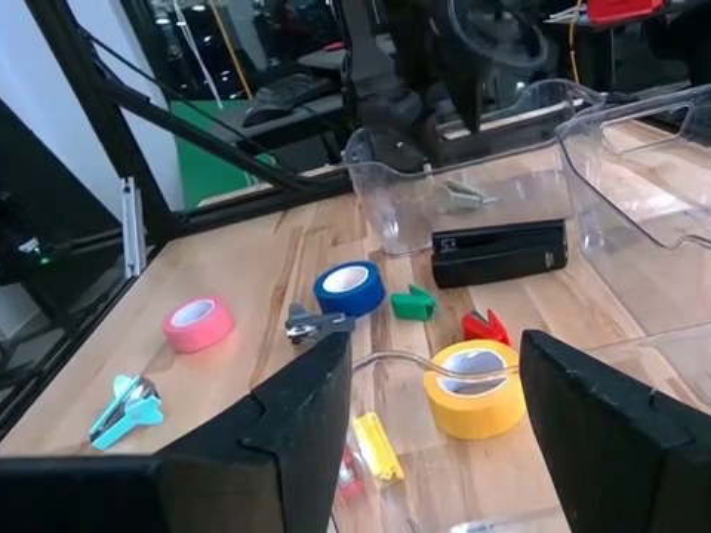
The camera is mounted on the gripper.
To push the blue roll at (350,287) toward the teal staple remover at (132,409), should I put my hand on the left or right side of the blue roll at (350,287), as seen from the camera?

right

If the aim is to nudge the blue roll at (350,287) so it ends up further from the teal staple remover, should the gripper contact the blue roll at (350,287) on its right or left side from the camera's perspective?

left

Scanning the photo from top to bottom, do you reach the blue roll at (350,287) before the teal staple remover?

yes

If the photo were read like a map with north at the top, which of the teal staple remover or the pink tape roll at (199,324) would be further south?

the teal staple remover

